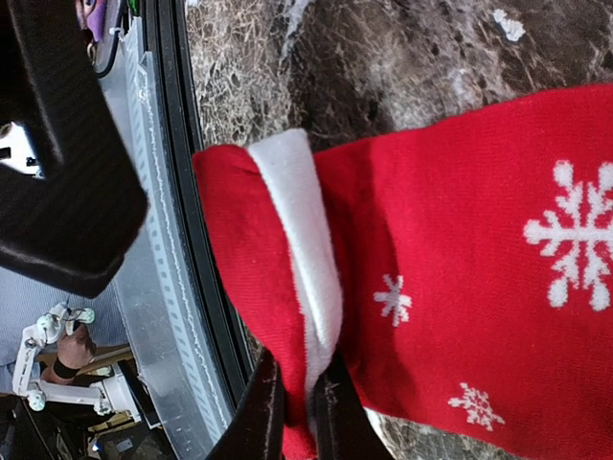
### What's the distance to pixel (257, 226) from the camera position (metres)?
About 0.069 m.

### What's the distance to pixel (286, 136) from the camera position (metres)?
About 0.070 m.

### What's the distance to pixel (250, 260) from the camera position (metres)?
About 0.070 m.

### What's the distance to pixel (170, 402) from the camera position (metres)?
About 0.377 m.

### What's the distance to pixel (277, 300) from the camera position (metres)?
About 0.067 m.

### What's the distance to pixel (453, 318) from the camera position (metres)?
About 0.061 m.

